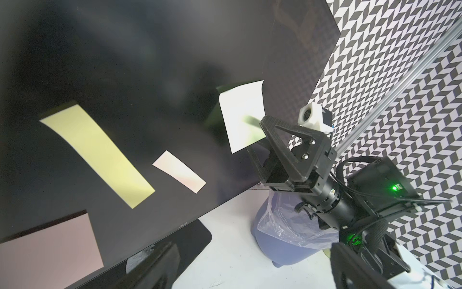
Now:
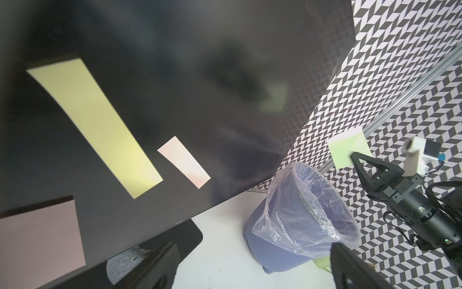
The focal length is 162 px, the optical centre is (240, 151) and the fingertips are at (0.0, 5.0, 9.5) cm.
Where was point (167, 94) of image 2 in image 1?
[154, 116]
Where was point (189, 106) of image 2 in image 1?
[176, 123]
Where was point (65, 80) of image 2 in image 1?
[68, 122]
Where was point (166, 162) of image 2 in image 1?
[162, 174]
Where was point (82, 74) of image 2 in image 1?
[81, 115]
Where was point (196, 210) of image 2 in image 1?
[200, 211]
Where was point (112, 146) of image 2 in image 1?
[109, 167]
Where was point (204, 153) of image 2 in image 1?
[200, 160]
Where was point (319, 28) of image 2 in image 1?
[294, 30]
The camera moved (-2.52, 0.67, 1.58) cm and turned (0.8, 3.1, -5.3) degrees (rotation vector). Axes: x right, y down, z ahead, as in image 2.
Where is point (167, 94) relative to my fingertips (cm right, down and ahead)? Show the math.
Match in image 1: (154, 116)
Lens distortion: small
With the camera's turn undone = (154, 116) rotated by (-0.8, -3.1, 5.3) degrees = (146, 109)
Shift in x = 146 - 167 = -21 px
Pixels from centre = 146 - 240 = -94 px
Depth = (focal length · move right - pixels from centre · move ahead) / shift = (162 · (-2.52) - (-94) · 1.58) / (-21) = (-408.24 - (-148.52)) / (-21) = -259.72 / (-21) = 12.4 cm
Right of the camera ≈ -5.6 cm
Down from the camera ≈ -4.1 cm
Offset = (right, down, depth) - fingertips = (-5.6, -4.1, 12.4) - (0.0, 5.0, 9.5) = (-5.6, -9.1, 2.9) cm
Is that point where the fingertips would close? no
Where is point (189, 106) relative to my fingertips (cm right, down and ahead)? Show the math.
Match in image 1: (176, 123)
Lens distortion: small
With the camera's turn undone = (176, 123) rotated by (-0.8, -3.1, 5.3) degrees = (169, 118)
Shift in x = 169 - 189 = -20 px
Pixels from centre = 169 - 240 = -71 px
Depth = (focal length · move right - pixels from centre · move ahead) / shift = (162 · (-2.52) - (-71) · 1.58) / (-20) = (-408.24 - (-112.18)) / (-20) = -296.06 / (-20) = 14.8 cm
Right of the camera ≈ -4.7 cm
Down from the camera ≈ -3.8 cm
Offset = (right, down, depth) - fingertips = (-4.7, -3.8, 14.8) - (0.0, 5.0, 9.5) = (-4.7, -8.8, 5.3) cm
Is that point where the fingertips would close? no
